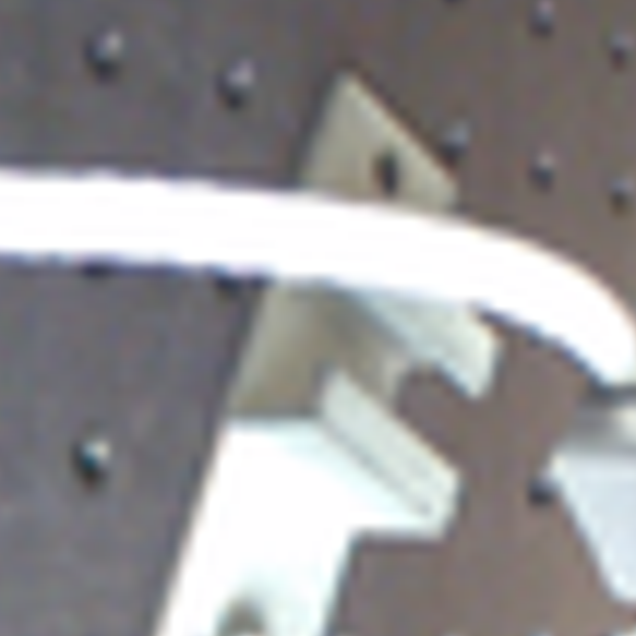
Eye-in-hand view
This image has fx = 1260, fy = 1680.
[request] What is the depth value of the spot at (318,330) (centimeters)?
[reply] 21.8 cm
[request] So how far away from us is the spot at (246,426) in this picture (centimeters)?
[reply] 20.3 cm
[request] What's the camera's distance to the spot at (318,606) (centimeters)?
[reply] 21.4 cm
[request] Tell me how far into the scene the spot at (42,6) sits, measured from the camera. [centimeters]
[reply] 19.5 cm
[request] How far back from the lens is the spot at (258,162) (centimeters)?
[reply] 21.7 cm
